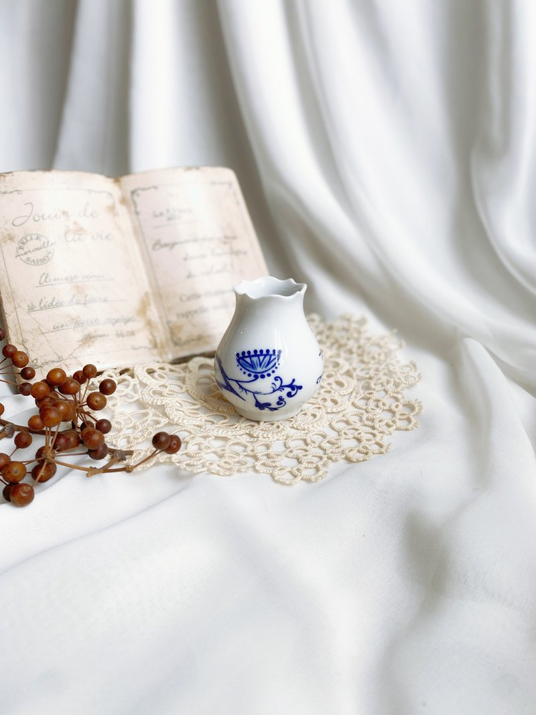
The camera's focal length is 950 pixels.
Question: Compute the depth of the white ceramic vase in camera coordinates. Answer in a sentence.
Answer: In camera coordinates, the white ceramic vase has a depth of 44.1 cm.

Question: Let me know the depth of the vase base. Answer in a sentence.
Answer: From where the picture was taken, the vase base is about 45.3 cm away.

Question: For this image, determine the depth of the faded paper page at x=193, y=248. Answer in a sentence.
Answer: The faded paper page at x=193, y=248 lies at roughly 53.2 cm from the camera.

Question: I want to know how far the crocheted lace doily is from the camera. Answer in a sentence.
Answer: Along the camera's viewing axis, the crocheted lace doily is 44.3 cm out.

Question: Along the viewing direction, how far away is the vase opening? Answer in a sentence.
Answer: The distance between the lens and the vase opening is 47.1 cm.

Question: Which is nearest the camera out of the surface at x=464, y=580 and the surface at x=159, y=306? Answer in a sentence.
Answer: Of the surface at x=464, y=580 and the surface at x=159, y=306, the one in front from the camera's view is the surface at x=464, y=580.

Question: Is it more than 130 cm from the camera to the surface at x=488, y=82?
Answer: no

